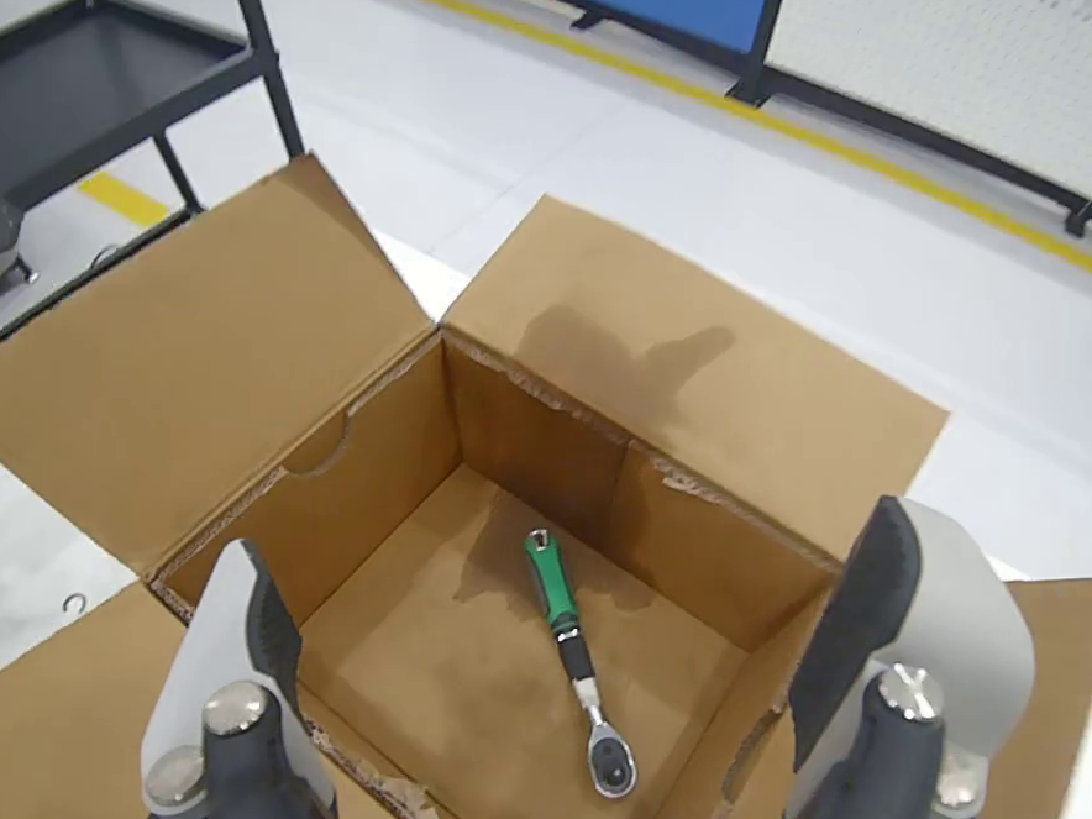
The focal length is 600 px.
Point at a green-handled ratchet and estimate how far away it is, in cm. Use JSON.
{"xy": [613, 770], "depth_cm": 39.4}
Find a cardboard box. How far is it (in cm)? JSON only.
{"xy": [256, 381], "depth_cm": 33.0}
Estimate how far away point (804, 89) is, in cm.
203.5
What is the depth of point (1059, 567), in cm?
124.8
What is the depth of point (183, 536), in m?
0.311
